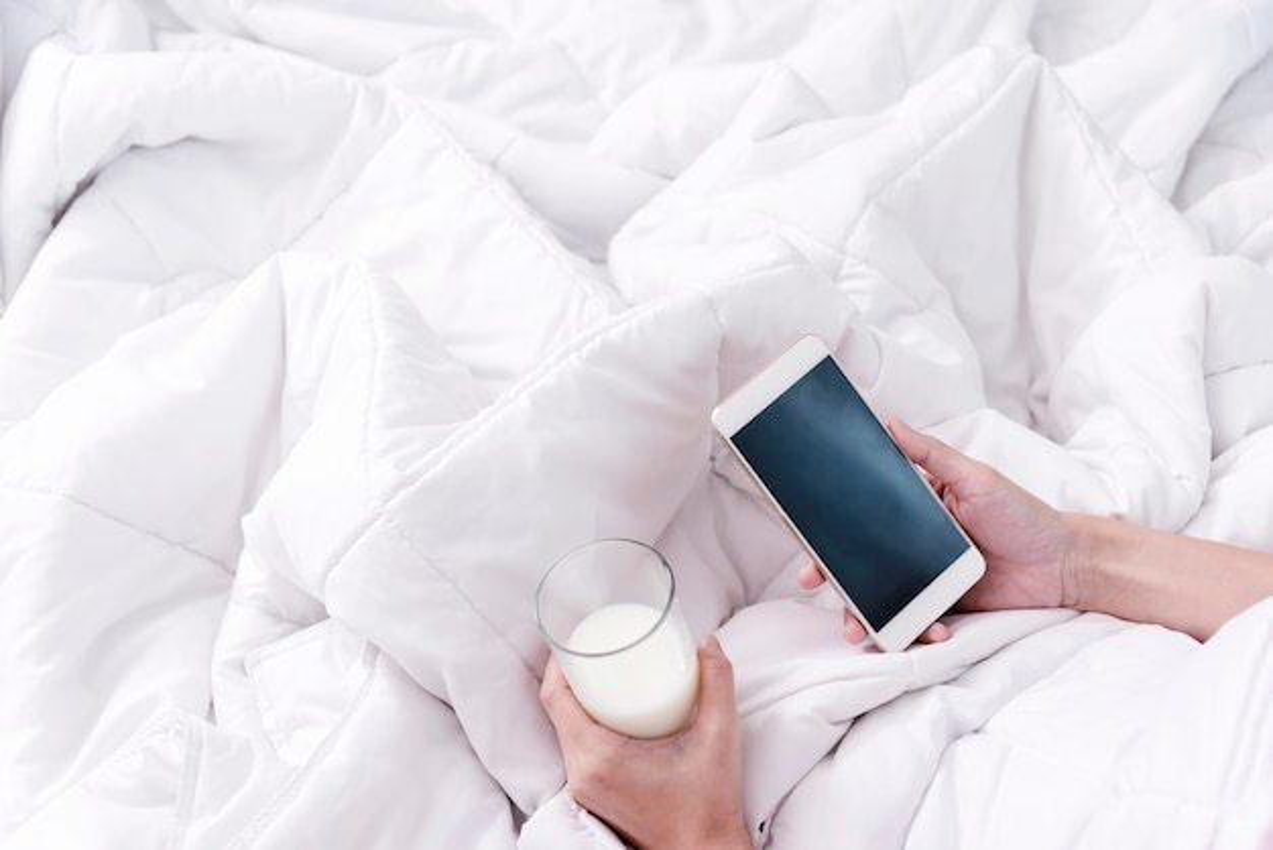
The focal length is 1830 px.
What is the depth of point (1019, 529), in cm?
93.8
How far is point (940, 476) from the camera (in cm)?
94.3
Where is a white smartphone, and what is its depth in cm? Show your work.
Location: (851, 495)
Edge pixels: (761, 373), (936, 617)
Size in the image = √((936 − 761)² + (617 − 373)²) = 300 px
Physical size ≈ 14.9 cm
Depth = focal length × physical size / size in the image = 1830 × 14.9 / 300 = 90.9 cm
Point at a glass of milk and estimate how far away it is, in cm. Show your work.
Location: (621, 637)
Edge pixels: (582, 545), (663, 735)
Size in the image = √((663 − 582)² + (735 − 545)²) = 207 px
Physical size ≈ 9.5 cm
Depth = focal length × physical size / size in the image = 1830 × 9.5 / 207 = 84.0 cm
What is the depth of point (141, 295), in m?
1.09
